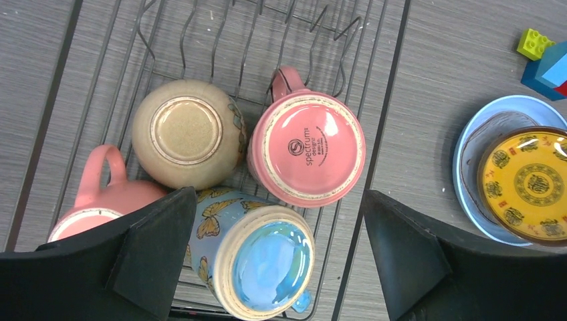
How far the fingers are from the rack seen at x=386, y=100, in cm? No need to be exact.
That's about 28 cm.

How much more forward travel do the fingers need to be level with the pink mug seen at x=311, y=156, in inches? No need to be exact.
I'd say 2 in.

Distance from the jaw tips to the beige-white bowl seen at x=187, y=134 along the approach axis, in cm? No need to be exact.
9 cm.

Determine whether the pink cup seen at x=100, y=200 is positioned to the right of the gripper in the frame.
Nope.

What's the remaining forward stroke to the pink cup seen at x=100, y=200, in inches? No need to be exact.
The pink cup seen at x=100, y=200 is 1 in ahead.

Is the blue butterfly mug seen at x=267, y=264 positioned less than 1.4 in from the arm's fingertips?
Nope.

